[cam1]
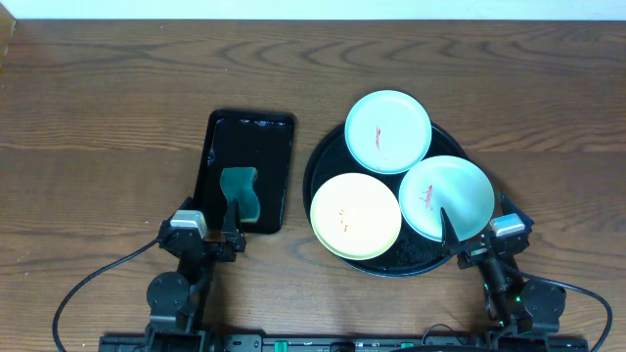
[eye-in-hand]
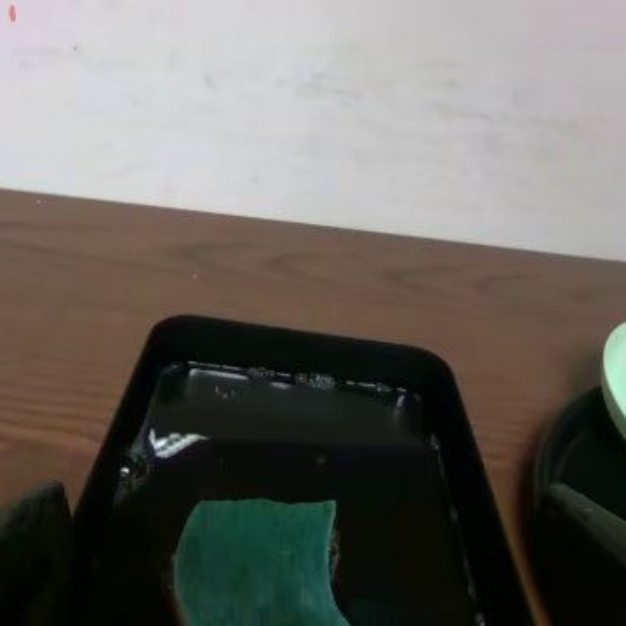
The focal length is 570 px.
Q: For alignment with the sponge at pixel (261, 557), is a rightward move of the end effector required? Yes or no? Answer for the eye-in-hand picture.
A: No
